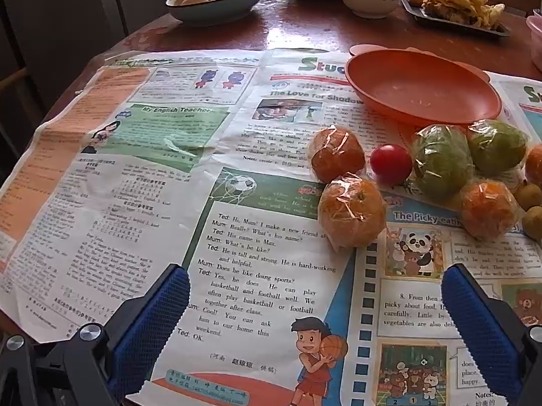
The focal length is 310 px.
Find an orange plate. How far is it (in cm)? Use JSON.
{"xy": [416, 88], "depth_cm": 30.5}
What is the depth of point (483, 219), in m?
0.173
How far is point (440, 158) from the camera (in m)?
0.192
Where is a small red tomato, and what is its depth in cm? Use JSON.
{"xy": [390, 161], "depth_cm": 20.8}
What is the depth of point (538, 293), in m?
0.157
